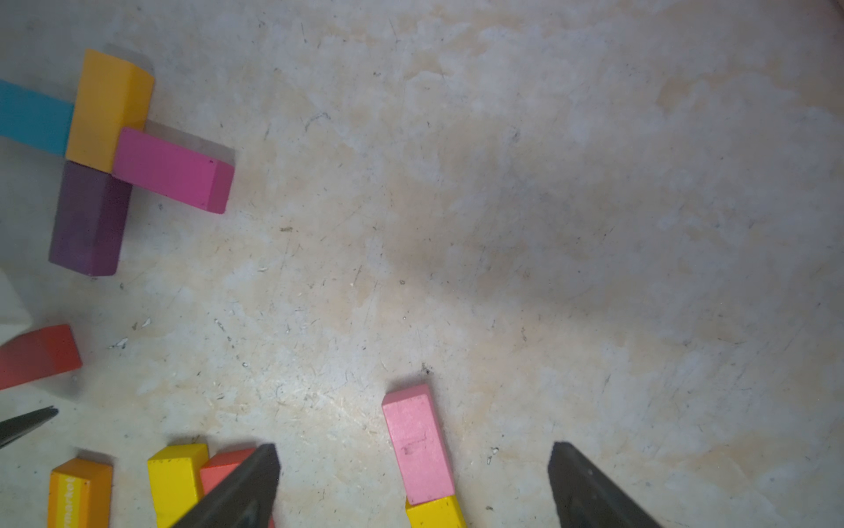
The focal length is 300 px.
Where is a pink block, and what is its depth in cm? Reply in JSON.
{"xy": [154, 163], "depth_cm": 16.5}
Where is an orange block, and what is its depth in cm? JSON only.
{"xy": [80, 479], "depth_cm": 18.6}
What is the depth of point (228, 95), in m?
0.17
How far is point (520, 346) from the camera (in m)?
0.18
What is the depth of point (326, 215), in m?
0.18
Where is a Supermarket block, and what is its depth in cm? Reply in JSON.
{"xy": [115, 86], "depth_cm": 16.2}
